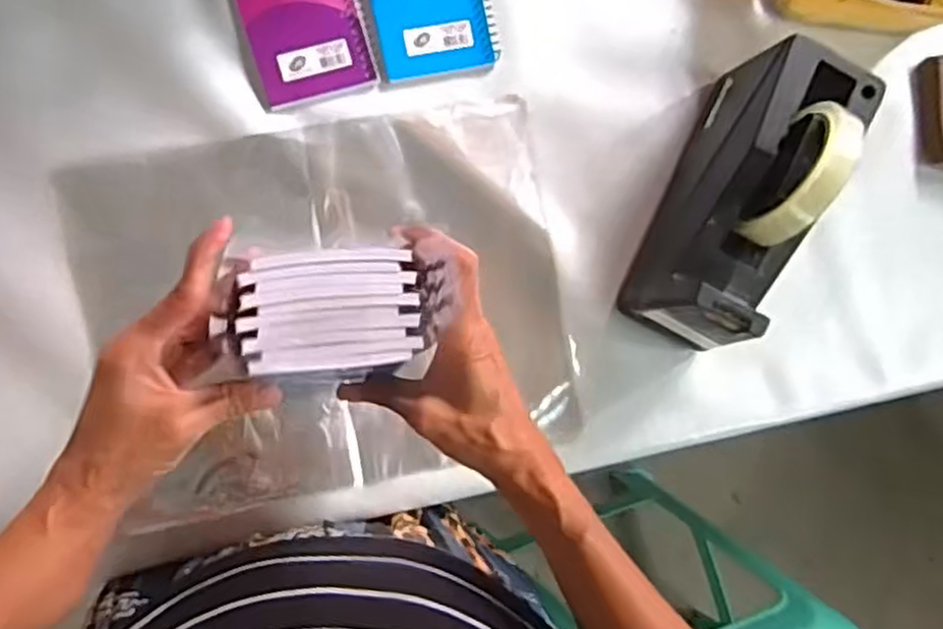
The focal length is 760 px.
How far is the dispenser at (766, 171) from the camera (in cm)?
51.4
